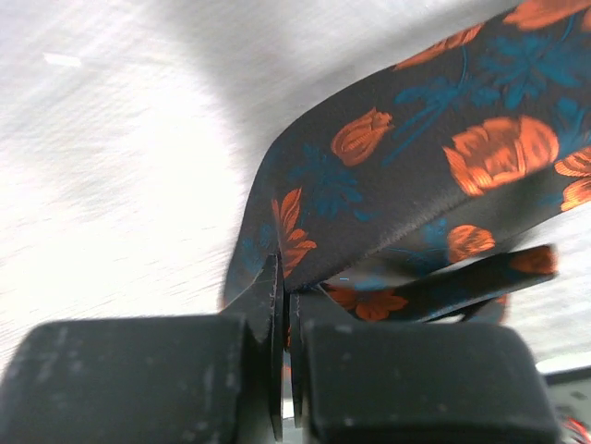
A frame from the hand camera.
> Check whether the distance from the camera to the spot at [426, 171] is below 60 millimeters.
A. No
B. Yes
A.
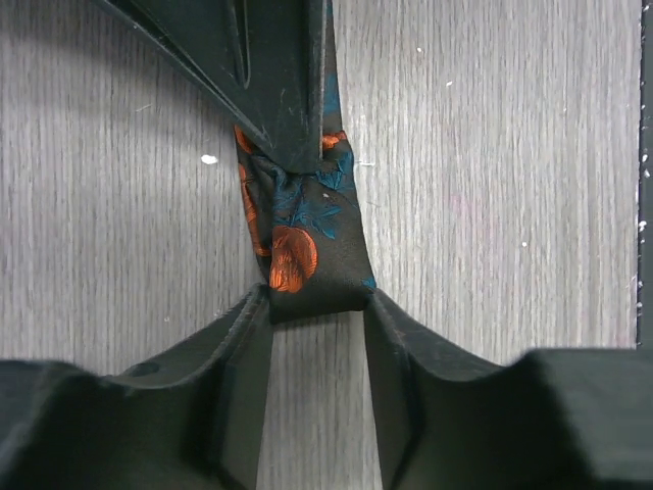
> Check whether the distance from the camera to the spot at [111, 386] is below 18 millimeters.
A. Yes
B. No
B.
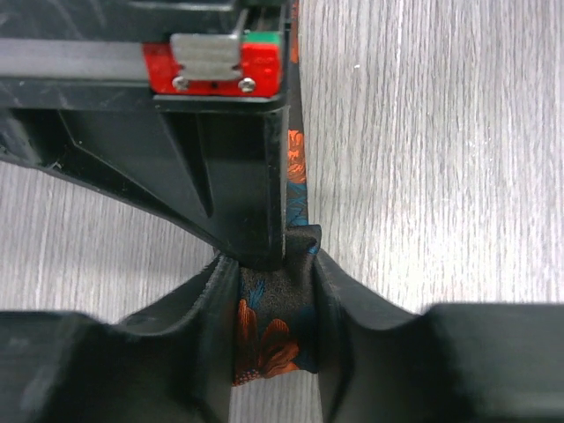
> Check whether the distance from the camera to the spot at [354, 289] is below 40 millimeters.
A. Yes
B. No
B.
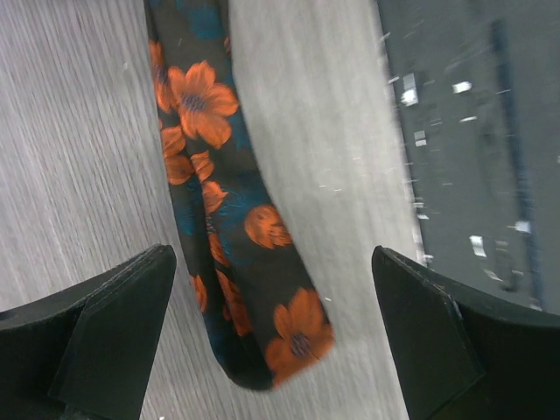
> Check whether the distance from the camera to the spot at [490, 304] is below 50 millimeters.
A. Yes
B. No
B.
